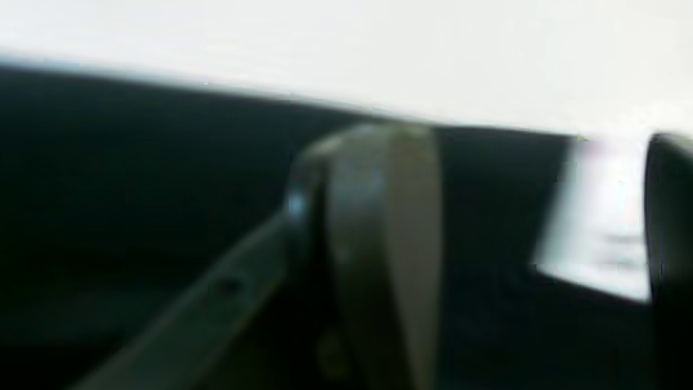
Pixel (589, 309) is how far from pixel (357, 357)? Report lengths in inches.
roughly 4.0 inches

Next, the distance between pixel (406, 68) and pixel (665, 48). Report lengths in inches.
roughly 3.4 inches

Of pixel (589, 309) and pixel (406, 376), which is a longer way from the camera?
pixel (589, 309)

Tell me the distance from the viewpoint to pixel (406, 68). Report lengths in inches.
roughly 8.4 inches

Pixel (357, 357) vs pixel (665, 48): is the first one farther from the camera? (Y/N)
N

